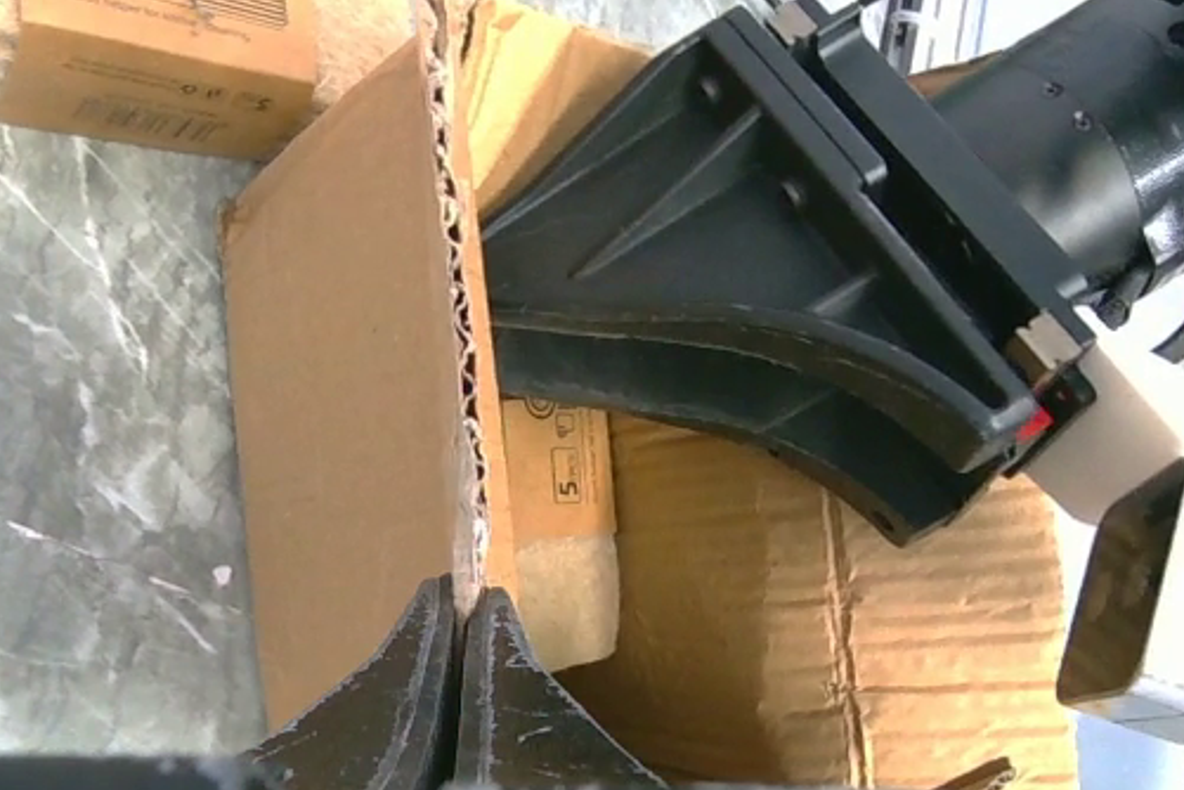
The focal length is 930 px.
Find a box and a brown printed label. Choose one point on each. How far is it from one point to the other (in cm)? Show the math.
Box: pixel (797, 651), depth ~ 25.9 cm
Brown printed label: pixel (166, 36), depth ~ 22.9 cm
Gap across the image ~ 23.0 cm
Depth gap = 25.9 - 22.9 = 3.0 cm
Distance = sqrt(gap across the image**2 + depth gap**2) = sqrt(23.0**2 + 3.0**2) = 23.2 cm
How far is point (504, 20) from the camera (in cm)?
17.9
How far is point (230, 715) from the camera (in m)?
0.282
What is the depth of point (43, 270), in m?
0.259
